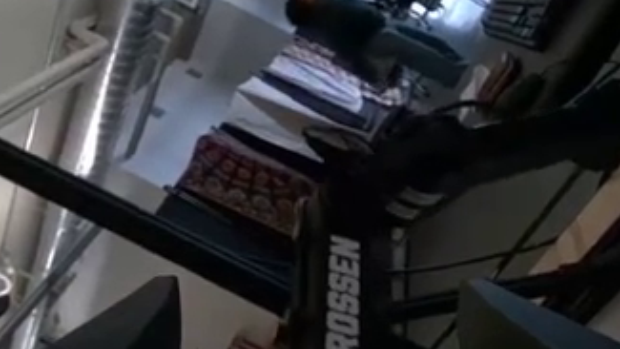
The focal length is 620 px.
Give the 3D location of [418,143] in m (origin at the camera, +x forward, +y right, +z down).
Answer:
(0.436, 0.074, -0.021)

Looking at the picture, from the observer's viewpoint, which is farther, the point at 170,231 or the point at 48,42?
the point at 48,42

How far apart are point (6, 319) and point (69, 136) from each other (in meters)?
1.598

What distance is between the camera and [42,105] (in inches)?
179.50

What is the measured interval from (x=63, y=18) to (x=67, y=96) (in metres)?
0.760

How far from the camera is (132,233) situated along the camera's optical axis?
731 millimetres

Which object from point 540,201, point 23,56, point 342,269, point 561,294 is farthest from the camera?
point 23,56

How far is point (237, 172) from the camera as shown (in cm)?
398.1

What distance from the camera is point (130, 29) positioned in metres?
4.879

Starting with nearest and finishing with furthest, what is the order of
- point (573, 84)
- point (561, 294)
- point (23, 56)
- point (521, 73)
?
1. point (561, 294)
2. point (573, 84)
3. point (521, 73)
4. point (23, 56)

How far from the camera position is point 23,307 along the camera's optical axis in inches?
190.25

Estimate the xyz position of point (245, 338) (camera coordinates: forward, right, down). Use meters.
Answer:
(5.599, -0.601, 1.497)

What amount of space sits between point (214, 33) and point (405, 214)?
5.435 metres

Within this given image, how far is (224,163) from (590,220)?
3.353 m

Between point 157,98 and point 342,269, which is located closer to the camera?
point 342,269

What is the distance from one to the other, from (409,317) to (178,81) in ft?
17.143

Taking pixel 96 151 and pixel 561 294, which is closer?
pixel 561 294

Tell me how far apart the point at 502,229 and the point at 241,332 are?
310.5 centimetres

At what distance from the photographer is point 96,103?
5006mm

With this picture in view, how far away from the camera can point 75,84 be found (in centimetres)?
478.6

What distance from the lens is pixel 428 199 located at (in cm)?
43.4

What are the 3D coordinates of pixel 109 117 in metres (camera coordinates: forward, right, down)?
(5.197, -1.708, -0.484)

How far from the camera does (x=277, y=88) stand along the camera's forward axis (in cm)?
549.8
